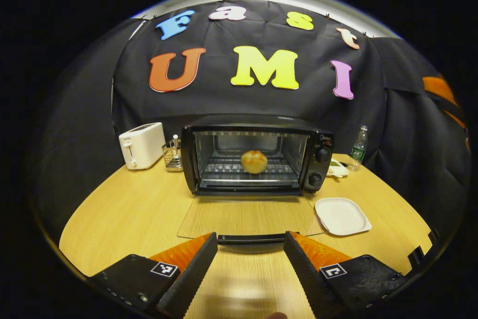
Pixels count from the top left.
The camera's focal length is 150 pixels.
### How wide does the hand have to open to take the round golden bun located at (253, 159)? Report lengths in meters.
Maybe 0.063 m.

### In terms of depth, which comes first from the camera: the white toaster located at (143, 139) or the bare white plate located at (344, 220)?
The bare white plate, I think.

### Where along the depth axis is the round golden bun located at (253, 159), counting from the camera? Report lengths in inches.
The camera is 14.0 in from the round golden bun located at (253, 159).

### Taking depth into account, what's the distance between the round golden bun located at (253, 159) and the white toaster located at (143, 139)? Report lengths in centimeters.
Close to 38.6 cm.

